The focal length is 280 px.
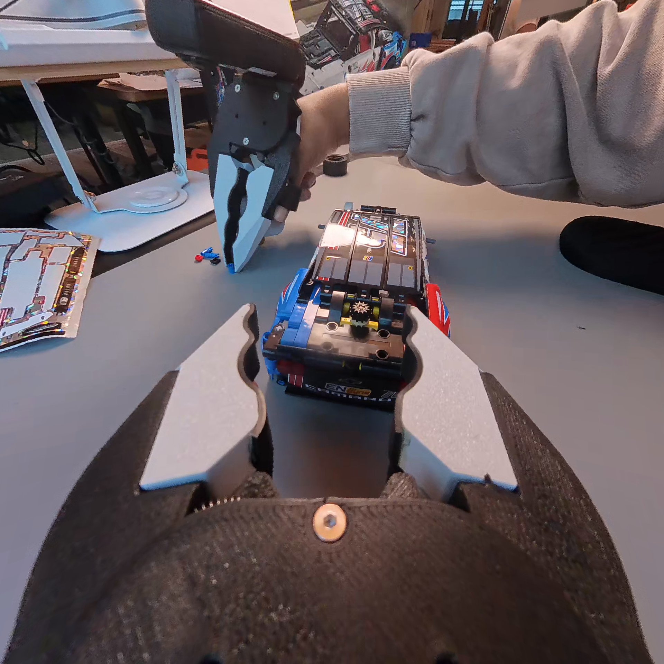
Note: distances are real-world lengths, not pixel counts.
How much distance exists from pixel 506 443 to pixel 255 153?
289mm

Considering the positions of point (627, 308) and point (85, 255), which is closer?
point (627, 308)

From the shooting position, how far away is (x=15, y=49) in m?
0.210

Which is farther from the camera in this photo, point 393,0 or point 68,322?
point 393,0

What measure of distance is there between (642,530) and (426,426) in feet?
0.566

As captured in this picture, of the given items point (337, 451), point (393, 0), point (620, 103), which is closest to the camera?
point (337, 451)

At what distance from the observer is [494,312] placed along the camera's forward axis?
25.5 cm

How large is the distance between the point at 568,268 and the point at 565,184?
0.086 m

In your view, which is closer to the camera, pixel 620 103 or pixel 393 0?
pixel 620 103

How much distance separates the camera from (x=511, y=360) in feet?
0.714

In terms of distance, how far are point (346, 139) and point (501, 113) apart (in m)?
0.144

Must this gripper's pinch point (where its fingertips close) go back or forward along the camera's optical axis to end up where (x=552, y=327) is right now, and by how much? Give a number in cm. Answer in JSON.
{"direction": "forward", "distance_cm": 9.0}

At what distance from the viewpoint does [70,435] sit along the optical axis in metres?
0.172

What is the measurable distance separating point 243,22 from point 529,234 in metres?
0.363

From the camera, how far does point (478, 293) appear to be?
27.3cm

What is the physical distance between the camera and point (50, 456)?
0.163 metres

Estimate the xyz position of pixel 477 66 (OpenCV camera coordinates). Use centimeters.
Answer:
(12.5, -22.8, 23.9)

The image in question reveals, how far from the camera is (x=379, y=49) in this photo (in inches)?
21.21

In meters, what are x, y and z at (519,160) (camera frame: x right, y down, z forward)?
(0.183, -0.167, 0.272)

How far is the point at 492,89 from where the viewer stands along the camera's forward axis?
0.808 ft

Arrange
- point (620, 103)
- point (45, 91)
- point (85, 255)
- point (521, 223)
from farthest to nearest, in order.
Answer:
point (45, 91), point (521, 223), point (85, 255), point (620, 103)

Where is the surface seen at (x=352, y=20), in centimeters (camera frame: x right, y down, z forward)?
(3.5, -53.8, 48.2)

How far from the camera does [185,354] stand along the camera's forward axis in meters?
0.216

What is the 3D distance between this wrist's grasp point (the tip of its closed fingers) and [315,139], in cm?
20.4

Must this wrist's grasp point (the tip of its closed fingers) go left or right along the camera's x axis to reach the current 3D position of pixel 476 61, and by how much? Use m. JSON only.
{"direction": "right", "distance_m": 0.123}

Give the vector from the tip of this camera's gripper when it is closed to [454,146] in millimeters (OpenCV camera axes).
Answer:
(121, -169, 123)

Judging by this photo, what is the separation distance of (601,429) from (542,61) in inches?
11.48
